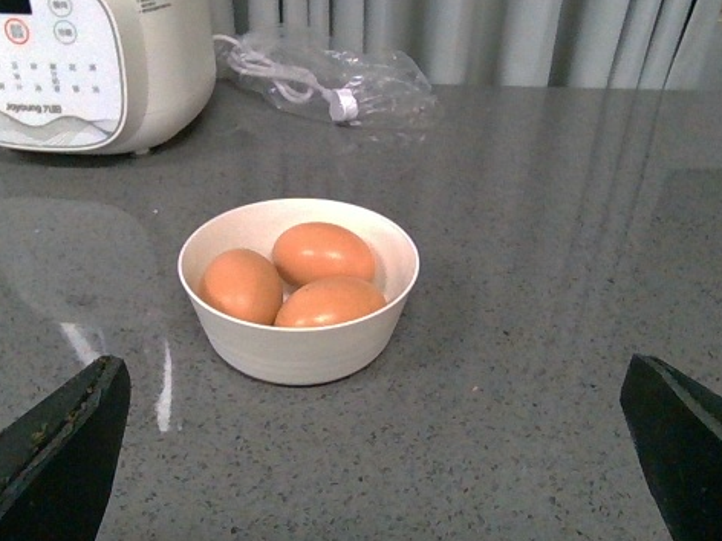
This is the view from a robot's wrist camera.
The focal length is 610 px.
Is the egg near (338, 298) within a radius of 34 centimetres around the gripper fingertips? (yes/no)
Yes.

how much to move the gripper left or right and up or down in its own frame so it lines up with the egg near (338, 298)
Right 0.2 centimetres, then down 9.3 centimetres.

